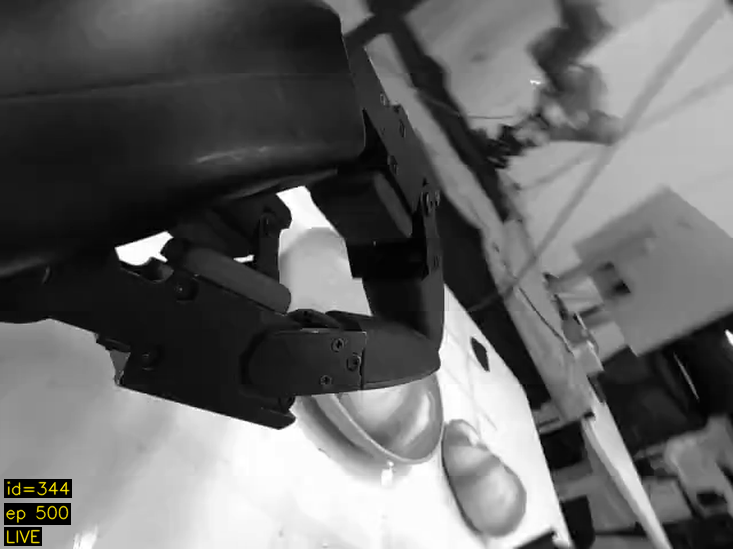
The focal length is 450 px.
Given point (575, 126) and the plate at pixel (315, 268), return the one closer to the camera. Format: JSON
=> {"estimate": "plate at pixel (315, 268)"}
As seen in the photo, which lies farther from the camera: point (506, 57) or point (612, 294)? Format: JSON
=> {"estimate": "point (506, 57)"}
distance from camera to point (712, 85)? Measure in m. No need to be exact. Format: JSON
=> {"estimate_m": 1.5}
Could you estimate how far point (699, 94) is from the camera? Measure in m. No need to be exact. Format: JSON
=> {"estimate_m": 1.5}
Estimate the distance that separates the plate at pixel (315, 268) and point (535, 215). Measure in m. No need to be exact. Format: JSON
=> {"estimate_m": 1.6}
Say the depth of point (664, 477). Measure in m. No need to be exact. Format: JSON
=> {"estimate_m": 4.1}
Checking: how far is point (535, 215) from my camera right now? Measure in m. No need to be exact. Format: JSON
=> {"estimate_m": 1.8}
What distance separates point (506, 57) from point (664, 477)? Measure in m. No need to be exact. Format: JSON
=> {"estimate_m": 4.3}
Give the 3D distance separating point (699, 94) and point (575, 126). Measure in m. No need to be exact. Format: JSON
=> {"estimate_m": 0.8}
